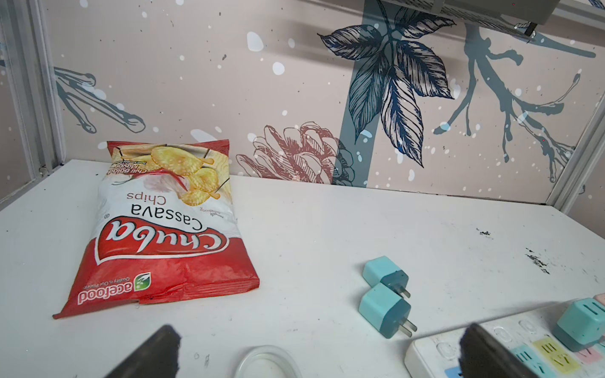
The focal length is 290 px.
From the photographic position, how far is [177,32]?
51.0cm

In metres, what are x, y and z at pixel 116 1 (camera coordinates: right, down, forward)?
(-0.306, -0.291, 0.477)

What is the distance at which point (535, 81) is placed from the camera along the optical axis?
2.069 ft

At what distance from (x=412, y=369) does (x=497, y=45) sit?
0.64m

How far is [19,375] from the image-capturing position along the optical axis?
244 mm

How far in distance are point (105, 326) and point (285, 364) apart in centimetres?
17.2

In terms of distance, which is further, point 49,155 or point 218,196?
point 49,155

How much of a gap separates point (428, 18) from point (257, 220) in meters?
0.50

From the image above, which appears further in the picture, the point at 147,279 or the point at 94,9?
the point at 94,9

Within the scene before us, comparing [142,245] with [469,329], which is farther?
[142,245]

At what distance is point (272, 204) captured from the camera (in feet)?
1.70

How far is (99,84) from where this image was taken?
529 mm

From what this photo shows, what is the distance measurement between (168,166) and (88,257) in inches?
5.64

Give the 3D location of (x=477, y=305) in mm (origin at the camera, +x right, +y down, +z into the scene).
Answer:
(239, 147, 385)

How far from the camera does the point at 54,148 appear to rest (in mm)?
549

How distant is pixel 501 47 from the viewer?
0.59 m

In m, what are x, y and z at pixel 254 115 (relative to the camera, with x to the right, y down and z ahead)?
(-0.096, -0.143, 0.589)

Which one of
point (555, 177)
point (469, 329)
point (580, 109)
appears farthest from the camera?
point (555, 177)

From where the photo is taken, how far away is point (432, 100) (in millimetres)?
626

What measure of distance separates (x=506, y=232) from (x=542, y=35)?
16.25 inches

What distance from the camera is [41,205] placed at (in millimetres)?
417

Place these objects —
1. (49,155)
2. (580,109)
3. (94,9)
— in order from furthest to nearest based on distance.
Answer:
(580,109), (49,155), (94,9)

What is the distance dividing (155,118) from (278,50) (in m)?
0.27
